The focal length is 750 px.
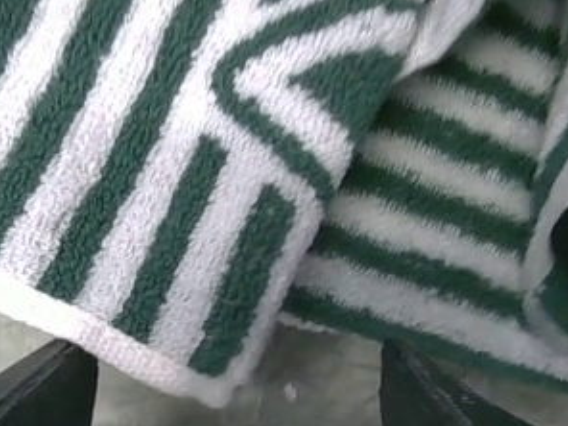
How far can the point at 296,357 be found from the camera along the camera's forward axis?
0.614ft

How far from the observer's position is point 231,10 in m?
0.156

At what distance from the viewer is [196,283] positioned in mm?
141

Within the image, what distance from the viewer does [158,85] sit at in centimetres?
15.3

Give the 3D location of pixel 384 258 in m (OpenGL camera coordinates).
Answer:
(0.023, -0.011, -0.176)

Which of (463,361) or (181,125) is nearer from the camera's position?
(181,125)

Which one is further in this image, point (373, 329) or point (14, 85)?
point (373, 329)

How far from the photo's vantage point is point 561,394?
19.6cm

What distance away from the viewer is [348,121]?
14.8cm

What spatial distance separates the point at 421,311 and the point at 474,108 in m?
0.051

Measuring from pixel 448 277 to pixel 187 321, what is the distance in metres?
0.069

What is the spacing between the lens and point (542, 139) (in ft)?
0.611

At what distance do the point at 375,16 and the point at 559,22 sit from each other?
63 mm

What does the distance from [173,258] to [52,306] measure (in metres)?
0.024

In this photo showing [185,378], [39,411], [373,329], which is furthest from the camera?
[373,329]

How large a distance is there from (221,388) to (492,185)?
0.279ft

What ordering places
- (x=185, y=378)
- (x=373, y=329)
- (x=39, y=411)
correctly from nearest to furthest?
(x=39, y=411), (x=185, y=378), (x=373, y=329)

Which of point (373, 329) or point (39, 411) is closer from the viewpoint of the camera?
point (39, 411)

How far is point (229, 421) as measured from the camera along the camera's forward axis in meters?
0.184

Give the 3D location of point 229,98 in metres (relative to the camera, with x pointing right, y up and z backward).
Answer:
(-0.011, 0.022, -0.150)

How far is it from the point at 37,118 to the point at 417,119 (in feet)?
0.286

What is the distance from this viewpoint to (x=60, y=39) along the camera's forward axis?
149 mm

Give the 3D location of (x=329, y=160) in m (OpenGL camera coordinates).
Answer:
(0.009, 0.010, -0.147)
